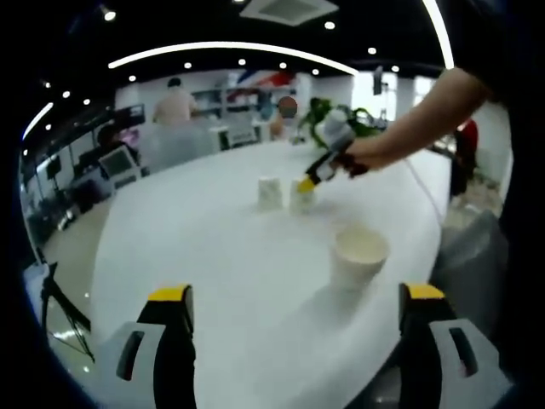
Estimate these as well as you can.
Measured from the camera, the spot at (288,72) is 4.91 m away.
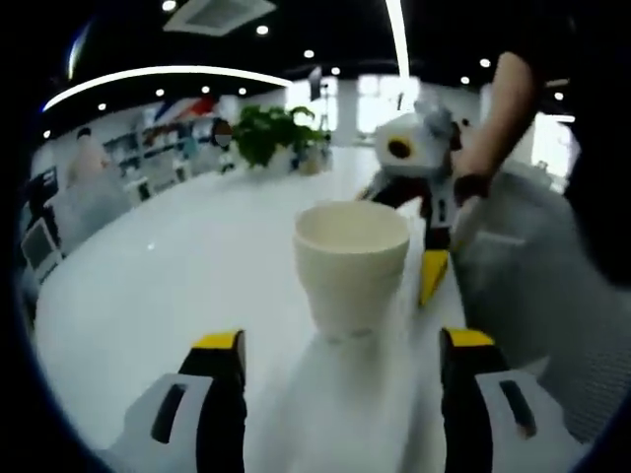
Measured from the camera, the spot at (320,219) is 0.15 m away.
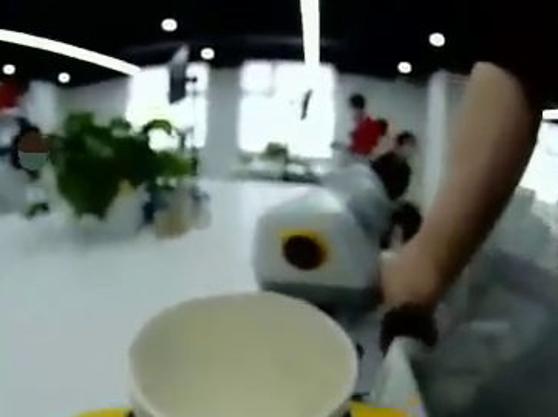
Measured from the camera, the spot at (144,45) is 4.69 m away.
